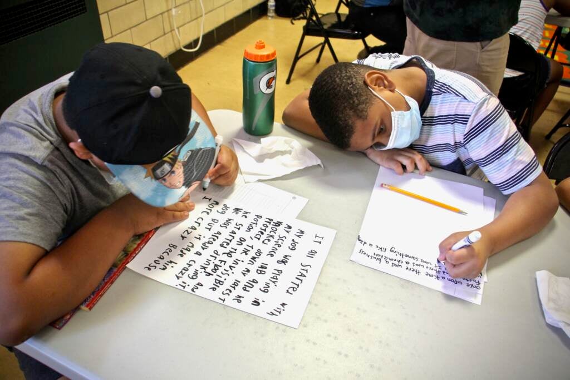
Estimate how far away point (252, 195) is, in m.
0.859
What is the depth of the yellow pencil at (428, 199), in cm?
88.2
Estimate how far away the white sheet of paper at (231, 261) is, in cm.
71.8
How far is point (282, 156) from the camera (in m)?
0.977
